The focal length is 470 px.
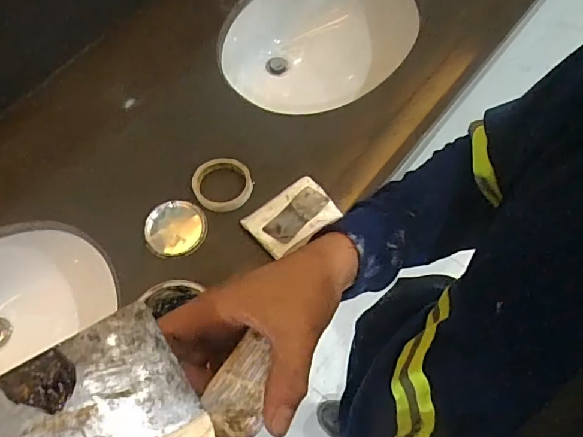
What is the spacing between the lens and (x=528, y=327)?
13.38 inches

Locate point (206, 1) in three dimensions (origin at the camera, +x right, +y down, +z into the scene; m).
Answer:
(-0.200, -0.511, 1.113)

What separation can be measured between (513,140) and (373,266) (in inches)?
5.67

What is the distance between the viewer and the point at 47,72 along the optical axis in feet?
2.844

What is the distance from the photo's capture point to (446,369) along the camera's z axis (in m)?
0.344

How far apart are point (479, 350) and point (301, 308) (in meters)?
0.144

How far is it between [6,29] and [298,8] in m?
0.618

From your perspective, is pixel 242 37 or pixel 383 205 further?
pixel 242 37

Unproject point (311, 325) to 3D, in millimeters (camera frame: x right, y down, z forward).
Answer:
(13, 67, 294)

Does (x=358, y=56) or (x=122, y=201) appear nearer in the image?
(x=122, y=201)

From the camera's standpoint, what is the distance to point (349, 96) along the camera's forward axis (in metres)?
1.088

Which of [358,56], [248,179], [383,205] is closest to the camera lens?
[383,205]

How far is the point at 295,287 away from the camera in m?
0.308

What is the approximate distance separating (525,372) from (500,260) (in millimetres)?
83

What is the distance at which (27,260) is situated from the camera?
2.868 feet

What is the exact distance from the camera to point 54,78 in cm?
88.1

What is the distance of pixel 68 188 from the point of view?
0.849 meters

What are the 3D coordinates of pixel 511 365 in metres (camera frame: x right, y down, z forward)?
(0.156, 0.104, 0.334)

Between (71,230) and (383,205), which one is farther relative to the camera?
(71,230)

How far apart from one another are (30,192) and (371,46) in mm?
767

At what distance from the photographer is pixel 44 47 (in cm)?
82.3

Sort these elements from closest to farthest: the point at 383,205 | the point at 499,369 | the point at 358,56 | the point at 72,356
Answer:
the point at 72,356 < the point at 499,369 < the point at 383,205 < the point at 358,56

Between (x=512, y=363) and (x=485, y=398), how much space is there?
0.032m
